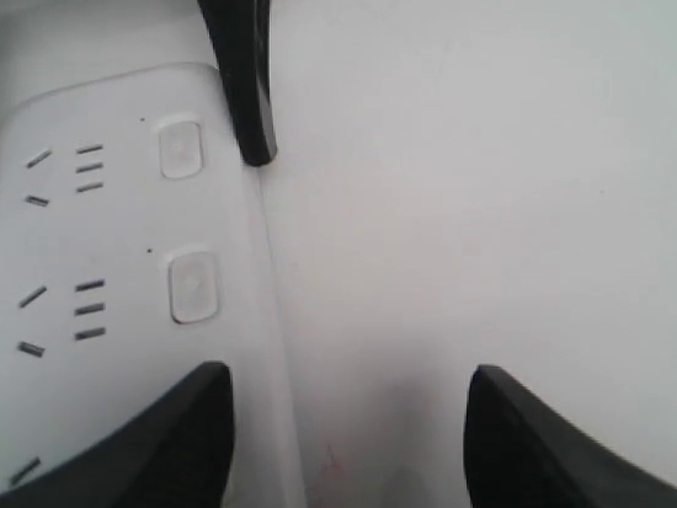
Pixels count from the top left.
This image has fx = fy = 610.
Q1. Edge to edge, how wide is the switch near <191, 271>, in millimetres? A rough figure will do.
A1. 11 mm.

